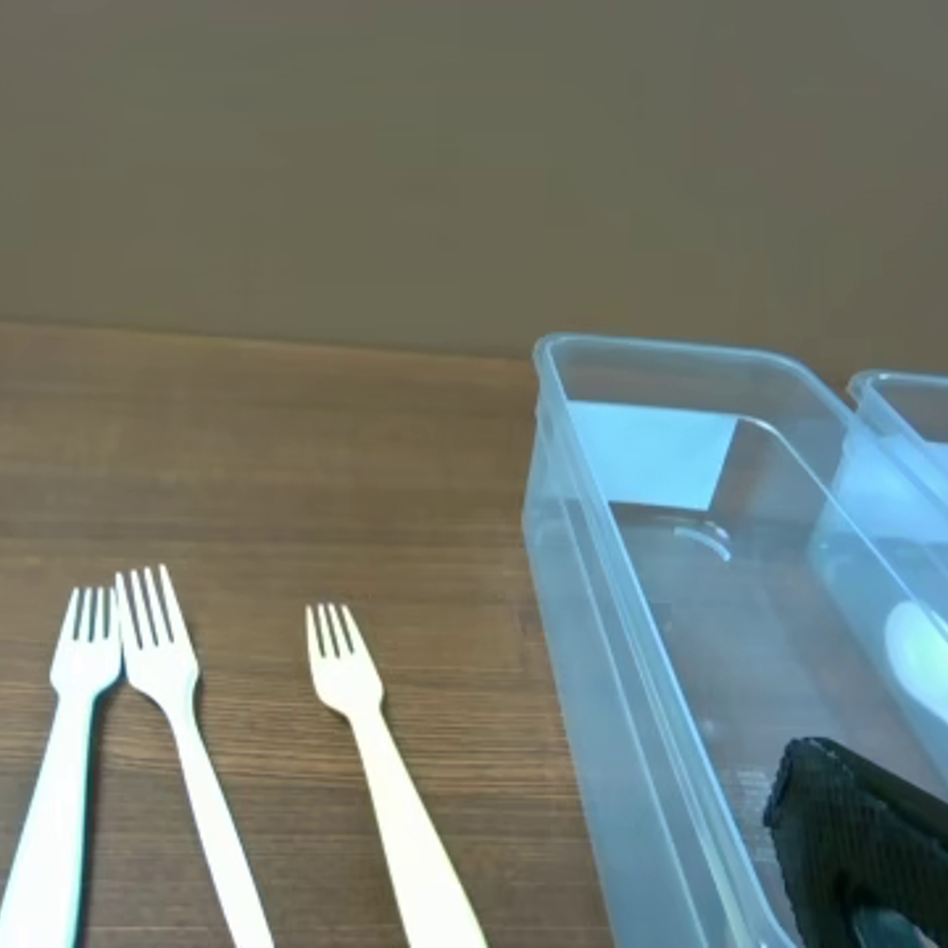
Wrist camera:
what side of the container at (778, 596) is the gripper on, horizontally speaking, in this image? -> left
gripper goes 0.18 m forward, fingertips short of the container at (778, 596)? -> yes
